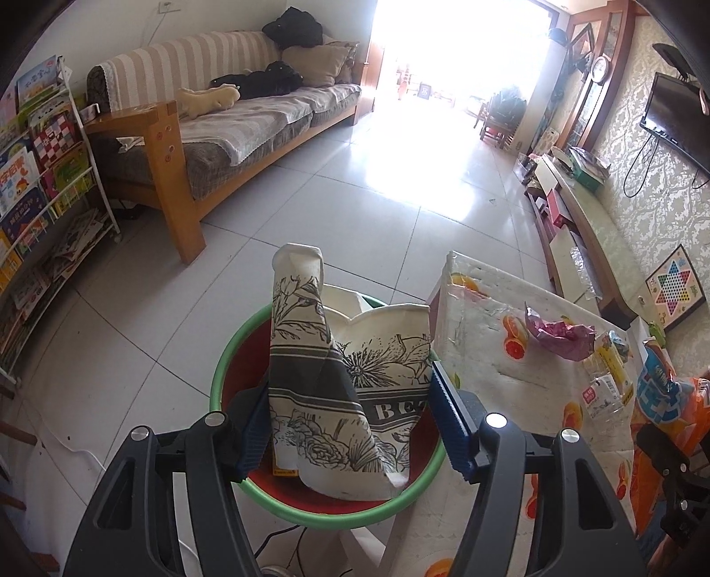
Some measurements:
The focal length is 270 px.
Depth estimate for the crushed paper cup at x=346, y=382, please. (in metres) 0.079 metres
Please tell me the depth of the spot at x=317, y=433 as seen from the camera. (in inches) 2.9 inches
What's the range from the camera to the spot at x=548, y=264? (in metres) 1.225 metres
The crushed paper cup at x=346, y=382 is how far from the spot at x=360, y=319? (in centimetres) 3.5 centimetres
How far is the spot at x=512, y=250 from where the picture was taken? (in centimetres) 126.2 centimetres
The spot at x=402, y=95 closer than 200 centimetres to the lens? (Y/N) N
